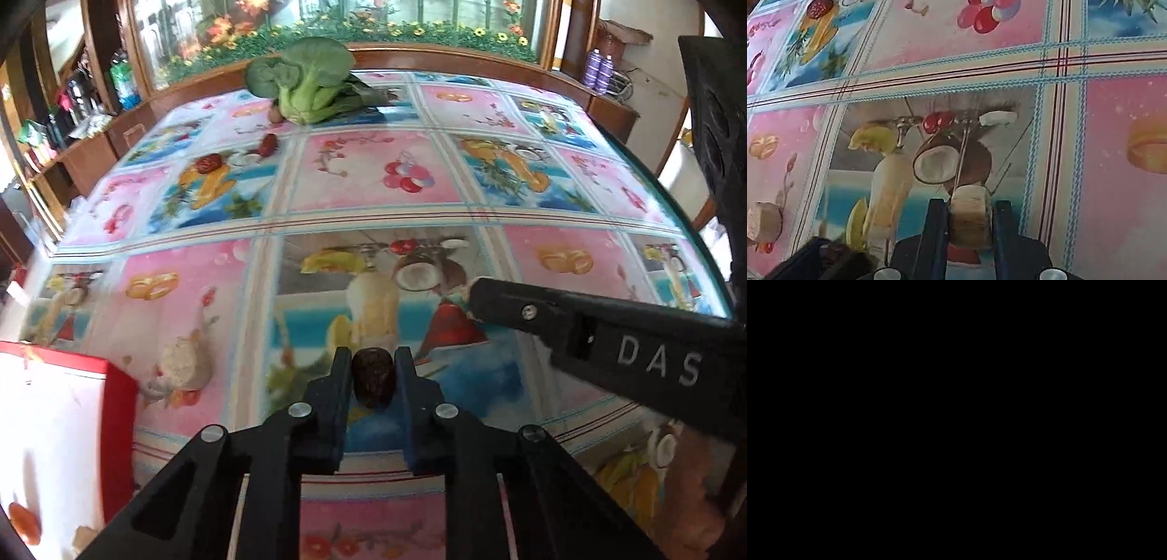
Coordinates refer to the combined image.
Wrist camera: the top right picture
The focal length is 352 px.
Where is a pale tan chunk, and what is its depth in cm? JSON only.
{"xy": [971, 219], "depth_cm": 11.4}
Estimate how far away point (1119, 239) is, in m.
0.11
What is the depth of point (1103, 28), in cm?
15.0
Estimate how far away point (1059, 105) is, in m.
0.14
